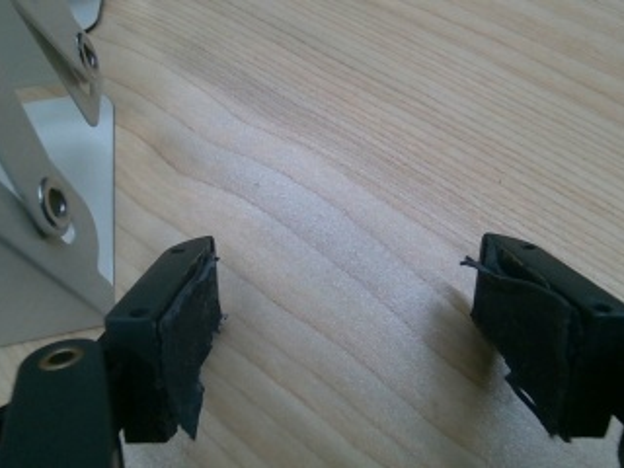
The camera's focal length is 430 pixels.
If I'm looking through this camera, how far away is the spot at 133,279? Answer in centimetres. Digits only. 11.1
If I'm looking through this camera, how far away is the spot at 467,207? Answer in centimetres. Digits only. 12.2
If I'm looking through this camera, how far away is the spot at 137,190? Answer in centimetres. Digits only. 12.6
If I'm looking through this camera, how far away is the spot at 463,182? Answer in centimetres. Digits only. 12.7
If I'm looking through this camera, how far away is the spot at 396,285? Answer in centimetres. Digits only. 11.0
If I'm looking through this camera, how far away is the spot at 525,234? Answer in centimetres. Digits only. 11.8
